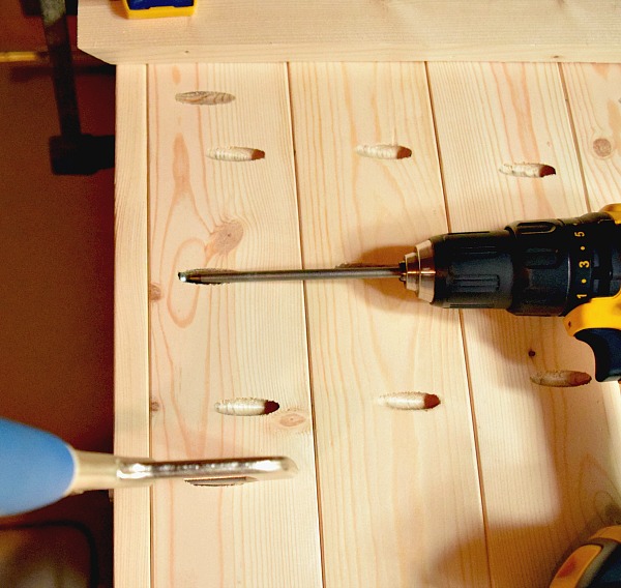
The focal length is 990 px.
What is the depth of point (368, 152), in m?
0.588
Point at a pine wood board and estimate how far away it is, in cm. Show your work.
Pixel: (381, 341)
Endpoints: (352, 67), (410, 585)
Apparent span = sqrt((410 - 352)^2 + (585 - 67)^2) = 521 px
Real span ≈ 29.3 cm
Distance from the camera = focal length * real span / apparent span = 990 * 29.3 / 521 = 55.7 cm
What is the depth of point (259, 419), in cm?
54.1
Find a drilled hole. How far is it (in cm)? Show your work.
Pixel: (246, 407)
Endpoints: (213, 407), (279, 406)
Apparent span = sqrt((279 - 213)^2 + (407 - 406)^2) = 66 px
Real span ≈ 3.7 cm
Distance from the camera = focal length * real span / apparent span = 990 * 3.7 / 66 = 55.5 cm
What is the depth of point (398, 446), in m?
0.543
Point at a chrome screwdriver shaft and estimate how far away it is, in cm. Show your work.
Pixel: (291, 274)
Endpoints: (179, 278), (403, 270)
Apparent span = sqrt((403 - 179)^2 + (278 - 270)^2) = 224 px
Real span ≈ 12.5 cm
Distance from the camera = focal length * real span / apparent span = 990 * 12.5 / 224 = 55.2 cm
